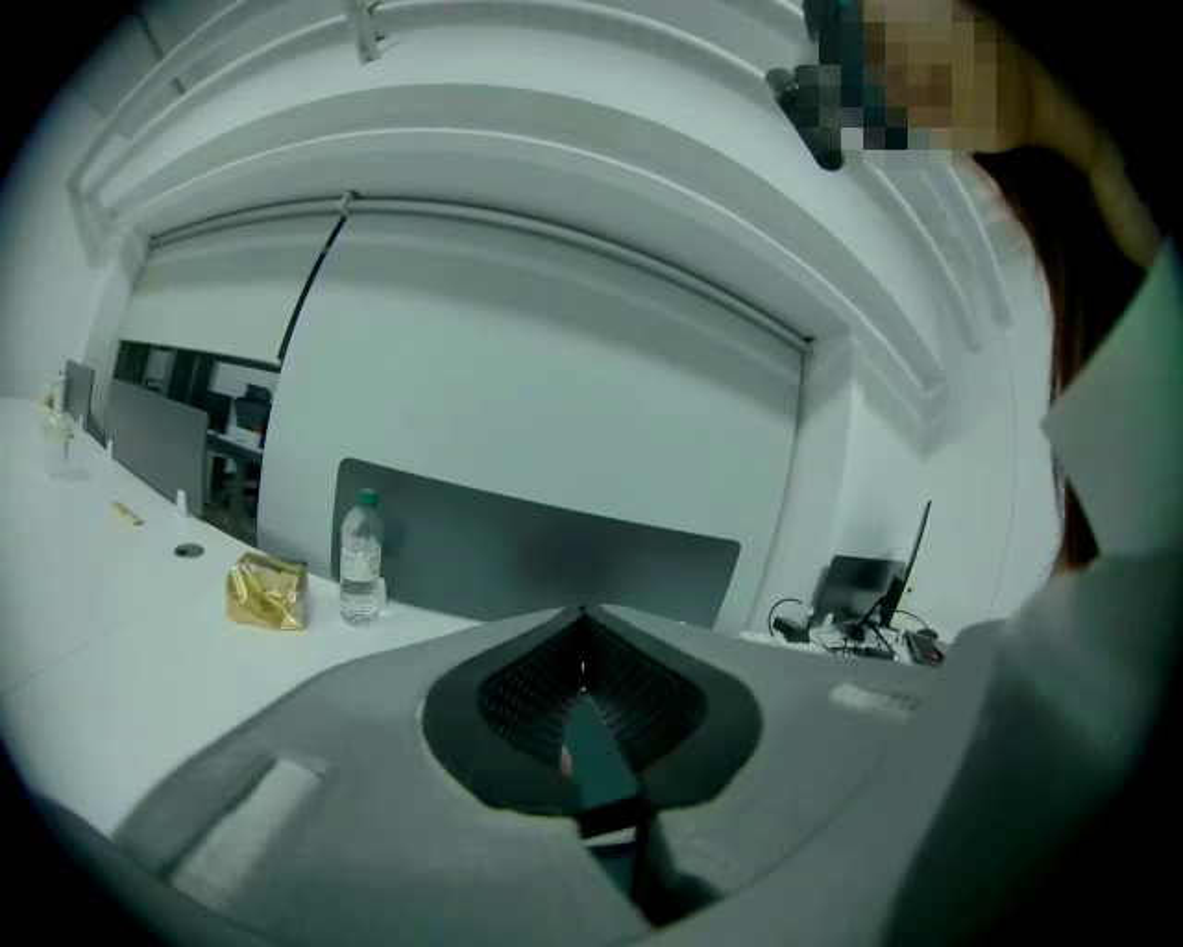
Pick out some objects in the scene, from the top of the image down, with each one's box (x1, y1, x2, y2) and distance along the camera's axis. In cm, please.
gray desk divider: [331, 459, 741, 627], 45.2 cm
clear plastic bottle: [340, 490, 384, 625], 34.6 cm

